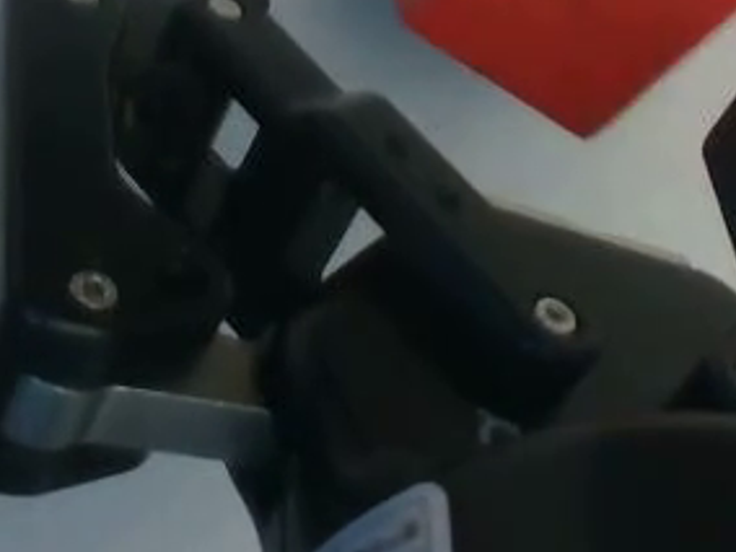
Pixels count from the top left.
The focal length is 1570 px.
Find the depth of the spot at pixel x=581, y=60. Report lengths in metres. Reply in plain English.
It's 0.277 m away.

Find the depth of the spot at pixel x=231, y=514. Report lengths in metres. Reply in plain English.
It's 0.433 m away.

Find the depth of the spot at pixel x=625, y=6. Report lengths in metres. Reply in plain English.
It's 0.270 m away.

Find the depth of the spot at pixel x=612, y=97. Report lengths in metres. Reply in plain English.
It's 0.284 m away.

